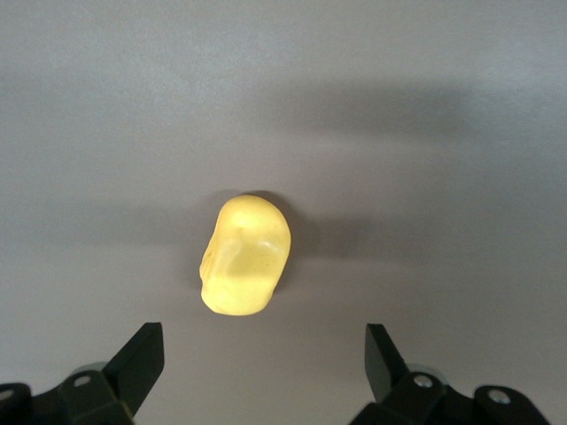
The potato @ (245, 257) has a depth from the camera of 21.8 centimetres.
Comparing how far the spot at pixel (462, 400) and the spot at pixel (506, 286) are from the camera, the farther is the spot at pixel (506, 286).
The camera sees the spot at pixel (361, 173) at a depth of 24.5 centimetres.
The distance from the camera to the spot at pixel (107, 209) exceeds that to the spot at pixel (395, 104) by 3.6 centimetres.
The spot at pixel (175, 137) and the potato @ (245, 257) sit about 10.0 centimetres from each other.
